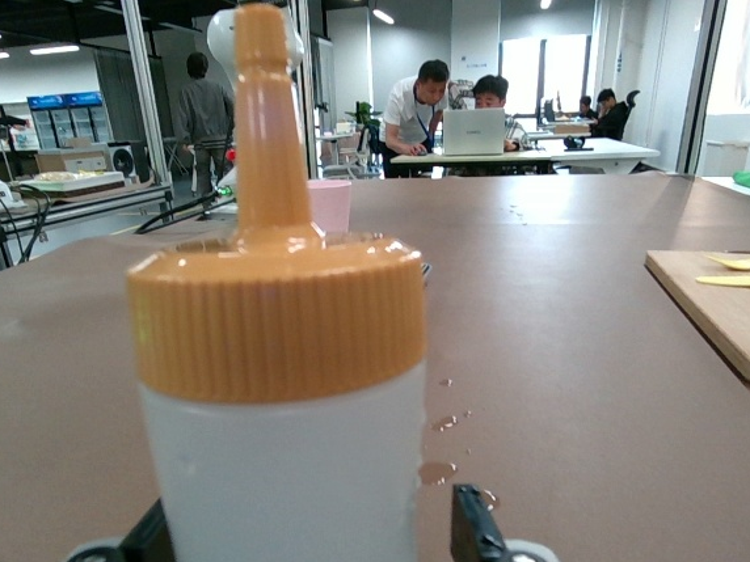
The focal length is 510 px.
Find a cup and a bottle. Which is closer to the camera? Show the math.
Cup: pixel (328, 194), depth ≈ 52.2 cm
Bottle: pixel (282, 332), depth ≈ 8.4 cm
Comparison: 8.4 < 52.2
Closer: bottle
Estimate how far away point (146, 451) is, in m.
0.310
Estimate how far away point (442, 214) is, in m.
1.041
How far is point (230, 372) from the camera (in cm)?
8.6
